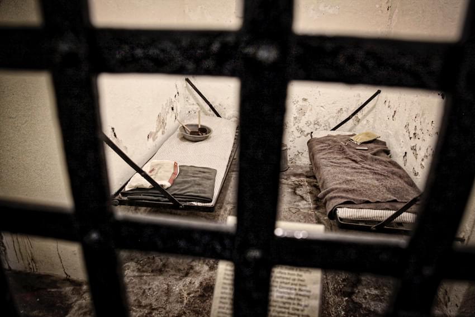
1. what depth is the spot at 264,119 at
Around 0.91 m.
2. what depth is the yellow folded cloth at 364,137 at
Around 3.80 m.
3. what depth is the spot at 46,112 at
Around 1.93 m.
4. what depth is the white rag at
Around 2.91 m.
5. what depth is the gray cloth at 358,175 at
Around 3.09 m.
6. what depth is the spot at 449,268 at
Around 0.96 m.
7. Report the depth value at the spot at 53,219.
Around 1.02 m.
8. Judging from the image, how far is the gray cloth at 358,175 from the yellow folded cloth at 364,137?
Around 0.86 m.
